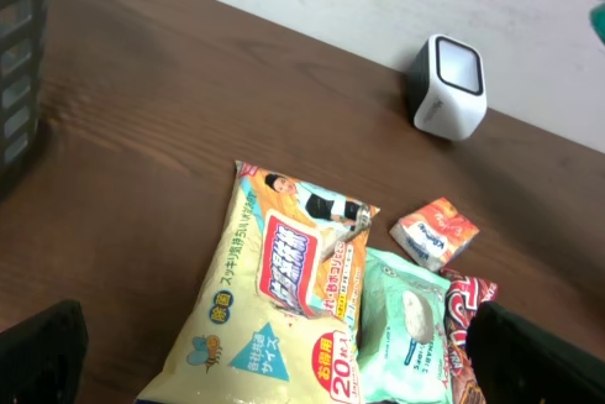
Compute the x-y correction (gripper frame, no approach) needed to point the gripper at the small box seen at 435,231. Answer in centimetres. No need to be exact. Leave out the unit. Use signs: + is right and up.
[14, -12]
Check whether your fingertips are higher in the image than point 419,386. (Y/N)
Y.
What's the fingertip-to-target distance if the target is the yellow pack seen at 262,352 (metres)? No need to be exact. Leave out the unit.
0.13
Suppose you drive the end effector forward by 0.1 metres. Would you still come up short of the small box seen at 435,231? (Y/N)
Y.
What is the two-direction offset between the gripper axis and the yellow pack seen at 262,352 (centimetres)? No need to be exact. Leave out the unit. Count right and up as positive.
[-1, -10]
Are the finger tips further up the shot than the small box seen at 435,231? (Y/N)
N.
